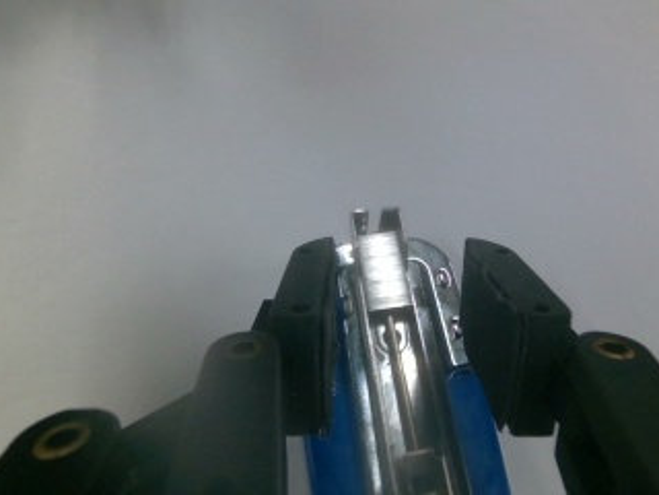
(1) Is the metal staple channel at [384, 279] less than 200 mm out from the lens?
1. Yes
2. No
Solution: 1. Yes
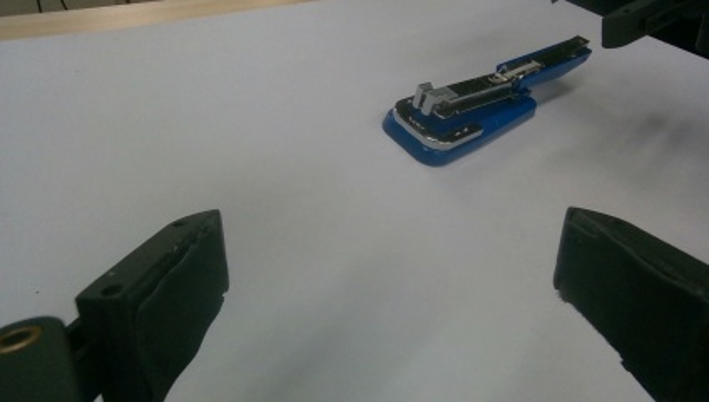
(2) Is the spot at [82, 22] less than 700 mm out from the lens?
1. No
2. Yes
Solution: 2. Yes
